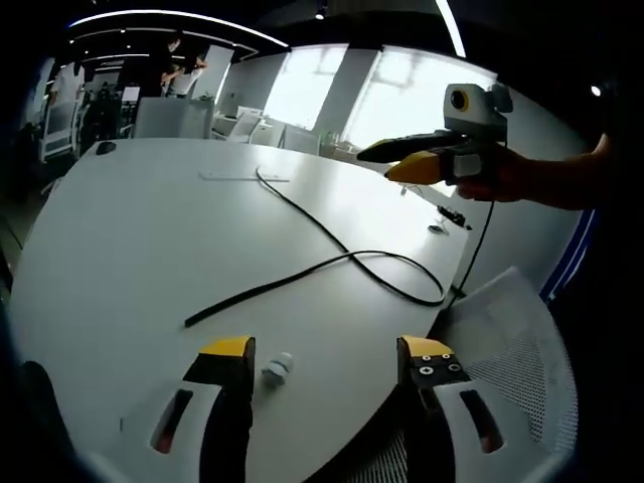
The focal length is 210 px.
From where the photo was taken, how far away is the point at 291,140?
1.799 metres

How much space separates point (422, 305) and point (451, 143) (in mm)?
286

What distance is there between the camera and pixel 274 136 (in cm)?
335.2

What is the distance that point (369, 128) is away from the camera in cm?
271.1

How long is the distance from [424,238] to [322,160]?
1003 mm

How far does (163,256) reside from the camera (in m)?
0.229

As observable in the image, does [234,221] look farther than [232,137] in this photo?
No

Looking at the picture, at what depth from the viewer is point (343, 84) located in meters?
2.806

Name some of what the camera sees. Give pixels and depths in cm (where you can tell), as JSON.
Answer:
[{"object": "cable", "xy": [253, 292]}, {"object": "mesh chair", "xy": [503, 333]}, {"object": "gland", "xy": [277, 367], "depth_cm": 16.4}]

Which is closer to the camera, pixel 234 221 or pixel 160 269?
pixel 160 269

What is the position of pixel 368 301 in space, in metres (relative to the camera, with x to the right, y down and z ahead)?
(0.068, 0.090, 0.321)

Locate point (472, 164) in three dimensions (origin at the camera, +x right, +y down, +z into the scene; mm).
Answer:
(149, -81, 168)

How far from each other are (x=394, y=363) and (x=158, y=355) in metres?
0.265

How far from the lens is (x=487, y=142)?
6.35 inches

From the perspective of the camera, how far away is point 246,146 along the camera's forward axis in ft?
3.300

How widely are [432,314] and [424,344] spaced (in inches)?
11.81

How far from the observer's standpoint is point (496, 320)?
0.245 metres

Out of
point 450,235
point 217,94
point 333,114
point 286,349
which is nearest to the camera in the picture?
point 286,349
